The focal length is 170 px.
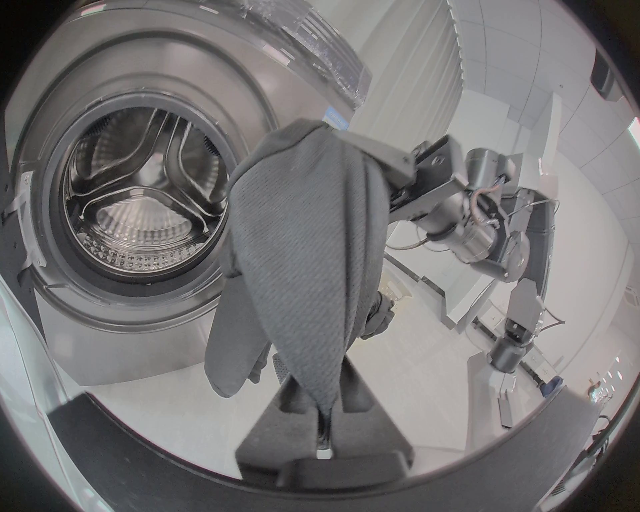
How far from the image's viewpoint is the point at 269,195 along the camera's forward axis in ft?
0.26

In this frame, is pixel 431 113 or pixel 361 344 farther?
pixel 431 113

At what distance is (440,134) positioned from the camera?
1.51m

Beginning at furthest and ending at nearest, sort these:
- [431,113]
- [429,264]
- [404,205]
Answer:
[429,264], [431,113], [404,205]

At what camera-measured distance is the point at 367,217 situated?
97 mm

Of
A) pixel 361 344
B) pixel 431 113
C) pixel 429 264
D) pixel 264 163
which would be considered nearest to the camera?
pixel 264 163

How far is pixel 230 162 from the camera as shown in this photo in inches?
8.02

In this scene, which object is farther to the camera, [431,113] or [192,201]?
[431,113]

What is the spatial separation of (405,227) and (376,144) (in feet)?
7.89

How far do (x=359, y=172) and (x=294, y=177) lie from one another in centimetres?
4.2

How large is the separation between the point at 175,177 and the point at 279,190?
0.48 m

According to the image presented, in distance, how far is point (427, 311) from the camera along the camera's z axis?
151.2 cm

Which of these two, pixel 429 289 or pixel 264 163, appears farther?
pixel 429 289

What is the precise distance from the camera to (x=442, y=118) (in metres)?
1.31

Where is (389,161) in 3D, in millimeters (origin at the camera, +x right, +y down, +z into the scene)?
(53, -71, 115)

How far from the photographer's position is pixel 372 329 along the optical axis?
0.57 metres

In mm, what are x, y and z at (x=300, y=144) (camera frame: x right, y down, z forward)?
(-11, -63, 87)

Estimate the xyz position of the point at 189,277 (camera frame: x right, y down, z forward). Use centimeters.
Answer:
(-24.6, 3.9, 27.9)

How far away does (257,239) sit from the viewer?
0.07 metres

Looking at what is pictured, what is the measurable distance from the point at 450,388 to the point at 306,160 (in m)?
1.31

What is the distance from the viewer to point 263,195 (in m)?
0.08

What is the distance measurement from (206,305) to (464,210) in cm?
44.1

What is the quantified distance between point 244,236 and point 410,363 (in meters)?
1.09
